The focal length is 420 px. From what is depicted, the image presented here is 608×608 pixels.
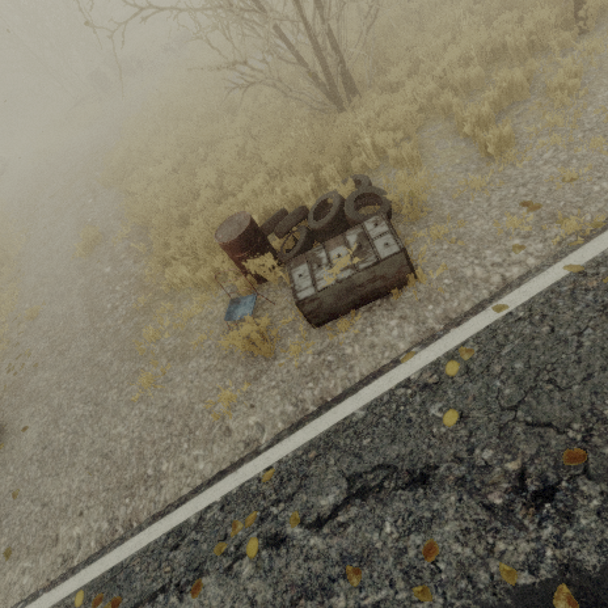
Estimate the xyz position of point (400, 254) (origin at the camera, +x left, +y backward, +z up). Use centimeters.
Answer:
(-99, -442, 51)

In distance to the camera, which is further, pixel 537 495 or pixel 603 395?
pixel 603 395

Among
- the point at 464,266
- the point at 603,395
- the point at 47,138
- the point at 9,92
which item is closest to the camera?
the point at 603,395

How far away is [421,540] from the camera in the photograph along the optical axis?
9.67ft

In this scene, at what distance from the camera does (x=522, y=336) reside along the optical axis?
142 inches

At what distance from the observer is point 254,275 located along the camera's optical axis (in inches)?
232

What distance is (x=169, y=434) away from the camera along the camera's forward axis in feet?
16.4

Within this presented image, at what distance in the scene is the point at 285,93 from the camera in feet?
24.1

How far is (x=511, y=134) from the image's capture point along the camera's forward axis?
5209 mm

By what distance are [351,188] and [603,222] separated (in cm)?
285

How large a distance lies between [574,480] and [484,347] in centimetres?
122

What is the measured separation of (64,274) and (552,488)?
10816 millimetres

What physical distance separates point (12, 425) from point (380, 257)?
667cm

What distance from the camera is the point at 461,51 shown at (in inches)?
281

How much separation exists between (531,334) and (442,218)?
207 centimetres

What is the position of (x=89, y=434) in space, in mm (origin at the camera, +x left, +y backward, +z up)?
(3000, -5705, -1824)

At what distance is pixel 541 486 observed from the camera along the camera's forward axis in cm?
283

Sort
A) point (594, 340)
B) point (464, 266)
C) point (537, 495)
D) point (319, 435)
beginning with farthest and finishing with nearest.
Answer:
point (464, 266)
point (319, 435)
point (594, 340)
point (537, 495)

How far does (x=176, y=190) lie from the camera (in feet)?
28.7

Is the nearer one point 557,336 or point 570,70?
point 557,336

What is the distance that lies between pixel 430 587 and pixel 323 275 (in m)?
3.00

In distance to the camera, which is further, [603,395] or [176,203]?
[176,203]

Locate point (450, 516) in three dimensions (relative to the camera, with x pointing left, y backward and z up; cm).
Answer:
(-103, -296, -151)
